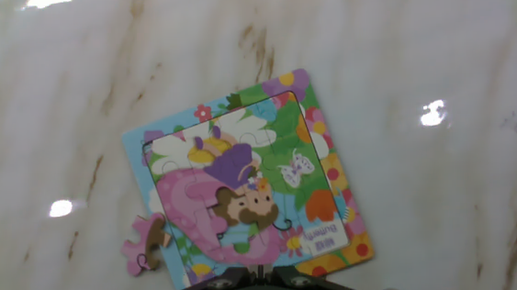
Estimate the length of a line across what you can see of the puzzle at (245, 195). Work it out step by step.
Actual size ≈ 13.8 cm
Edge pixels: (164, 225), (339, 162)
Size in the image = sqrt((339 - 164)^2 + (225 - 162)^2) = 186 px
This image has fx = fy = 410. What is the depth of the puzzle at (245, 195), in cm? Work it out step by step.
Distance = focal length * actual size / size in the image = 410 * 13.8 / 186 = 30.4 cm
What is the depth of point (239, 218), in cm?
30.9
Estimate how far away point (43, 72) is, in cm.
31.9
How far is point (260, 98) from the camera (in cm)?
31.0
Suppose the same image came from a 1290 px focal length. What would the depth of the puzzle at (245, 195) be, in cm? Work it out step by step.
Distance = focal length * actual size / size in the image = 1290 * 13.8 / 186 = 95.7 cm
